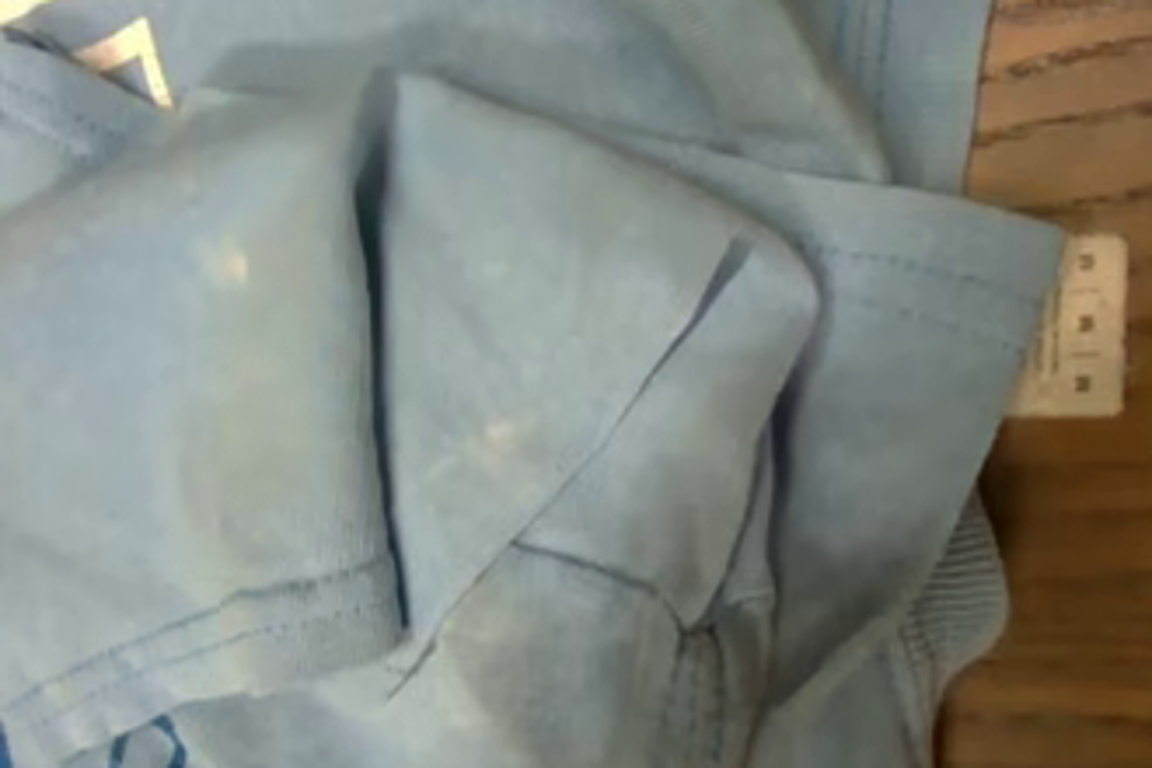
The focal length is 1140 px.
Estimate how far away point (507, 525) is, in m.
0.163
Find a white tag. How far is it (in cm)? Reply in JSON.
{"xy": [1076, 357], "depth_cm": 16.6}
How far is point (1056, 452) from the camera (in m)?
0.169
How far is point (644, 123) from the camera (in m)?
0.174
